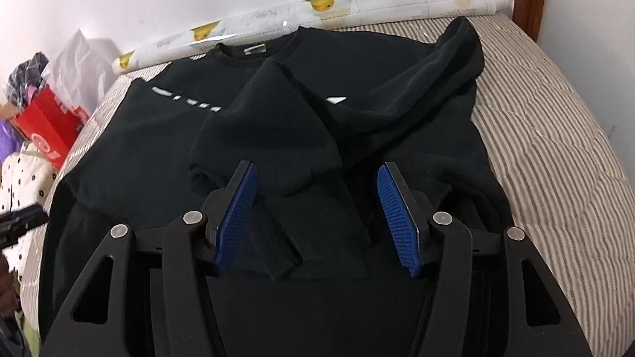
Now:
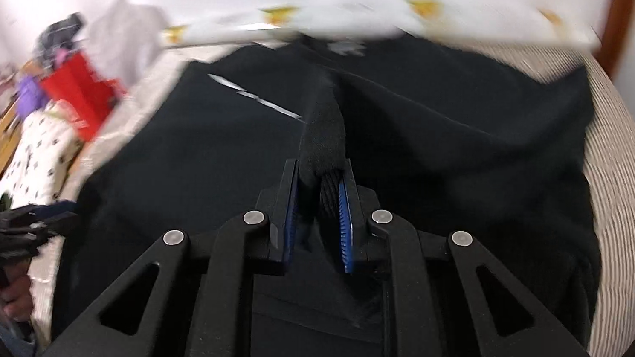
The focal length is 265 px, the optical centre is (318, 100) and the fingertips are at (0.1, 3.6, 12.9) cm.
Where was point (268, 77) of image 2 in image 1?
[196, 82]
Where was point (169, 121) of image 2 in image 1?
[120, 128]
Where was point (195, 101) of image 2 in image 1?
[140, 110]
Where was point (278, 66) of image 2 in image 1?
[202, 73]
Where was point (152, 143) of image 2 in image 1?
[108, 147]
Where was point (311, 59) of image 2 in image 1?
[228, 63]
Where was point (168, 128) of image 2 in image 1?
[121, 137]
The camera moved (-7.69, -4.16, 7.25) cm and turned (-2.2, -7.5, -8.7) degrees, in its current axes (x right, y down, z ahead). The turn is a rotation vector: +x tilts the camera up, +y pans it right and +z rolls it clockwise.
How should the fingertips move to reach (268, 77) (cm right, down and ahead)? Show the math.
Same point in image 1: (196, 82)
Lens distortion: too large to triangulate
Estimated depth ≈ 35.5 cm
Right of the camera = (x - centre x) · depth / focal length = (268 - 318) · 35.5 / 265 = -6.7 cm
Down from the camera = (y - centre y) · depth / focal length = (77 - 100) · 35.5 / 265 = -3.1 cm
Offset = (right, down, depth) - fingertips = (-6.7, -3.1, 35.5) - (0.1, 3.6, 12.9) = (-6.8, -6.7, 22.6) cm
Is that point where the fingertips would close? no
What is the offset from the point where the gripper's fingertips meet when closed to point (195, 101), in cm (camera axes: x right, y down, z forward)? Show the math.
Same point in image 1: (140, 110)
Lens distortion: too large to triangulate
Estimated depth ≈ 33.5 cm
Right of the camera ≈ -16.7 cm
Down from the camera ≈ 0.2 cm
Offset = (right, down, depth) - fingertips = (-16.7, 0.2, 33.5) - (0.1, 3.6, 12.9) = (-16.8, -3.4, 20.6) cm
Is that point where the fingertips would close? no
